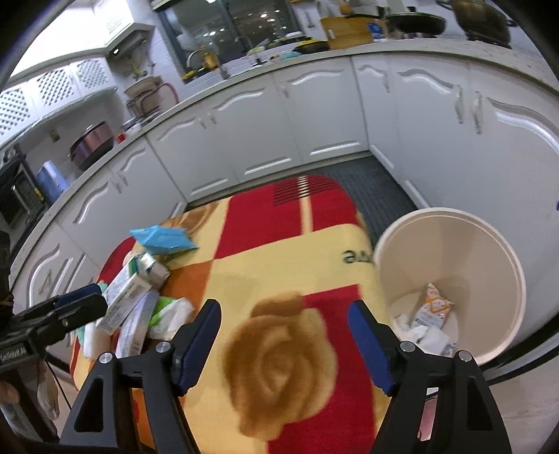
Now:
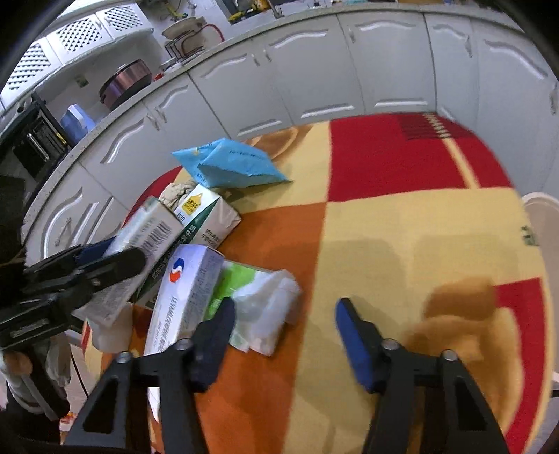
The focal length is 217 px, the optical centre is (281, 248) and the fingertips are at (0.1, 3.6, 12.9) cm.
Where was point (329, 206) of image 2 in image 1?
[214, 262]
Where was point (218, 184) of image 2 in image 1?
[156, 253]
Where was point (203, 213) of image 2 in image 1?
[146, 272]
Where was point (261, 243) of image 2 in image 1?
[179, 286]
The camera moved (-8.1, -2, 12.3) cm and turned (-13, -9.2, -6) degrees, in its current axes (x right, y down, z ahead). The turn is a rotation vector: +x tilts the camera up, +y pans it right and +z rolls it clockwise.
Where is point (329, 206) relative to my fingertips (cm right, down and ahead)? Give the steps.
Same point in image 1: (214, 262)
Lens distortion: too large to triangulate
Estimated depth ≈ 16.6 cm
Right of the camera ≈ 3.9 cm
Down from the camera ≈ -3.3 cm
From the fingertips = (right, down, depth) − fingertips = (3.9, -3.3, 16.6) − (0.1, 3.6, 12.9) = (3.8, -6.9, 3.7) cm
Would the fingertips close on that exact spot? no
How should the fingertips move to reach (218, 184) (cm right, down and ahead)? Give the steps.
Same point in image 1: (156, 253)
Lens distortion: too large to triangulate
Estimated depth ≈ 17.3 cm
Right of the camera ≈ -5.3 cm
Down from the camera ≈ -5.4 cm
From the fingertips = (right, down, depth) − fingertips = (-5.3, -5.4, 17.3) − (0.1, 3.6, 12.9) = (-5.4, -9.0, 4.4) cm
Would the fingertips close on that exact spot? no
